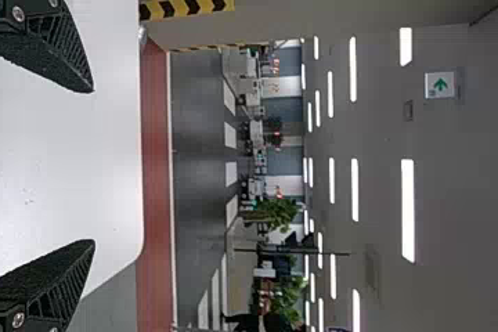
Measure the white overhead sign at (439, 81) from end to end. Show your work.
Actual size ≈ 22.1 cm
Edge pixels: (439, 72), (439, 97)
Size in pixels = 97 - 72 = 25 px
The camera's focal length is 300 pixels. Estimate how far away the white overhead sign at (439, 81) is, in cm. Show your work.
Depth = focal length * actual size / size in pixels = 300 * 22.1 / 25 = 265.2 cm
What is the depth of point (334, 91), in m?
8.014
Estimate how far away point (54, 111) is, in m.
0.347
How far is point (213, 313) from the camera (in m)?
5.177
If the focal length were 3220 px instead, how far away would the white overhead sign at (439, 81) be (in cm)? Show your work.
Depth = focal length * actual size / size in pixels = 3220 * 22.1 / 25 = 2846.5 cm
